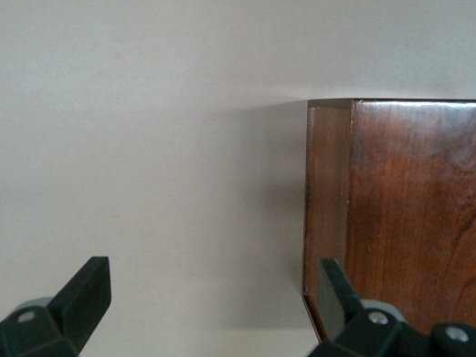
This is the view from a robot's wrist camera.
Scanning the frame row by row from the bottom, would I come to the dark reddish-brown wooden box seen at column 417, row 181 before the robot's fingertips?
no
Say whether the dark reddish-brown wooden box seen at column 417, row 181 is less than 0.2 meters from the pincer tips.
no
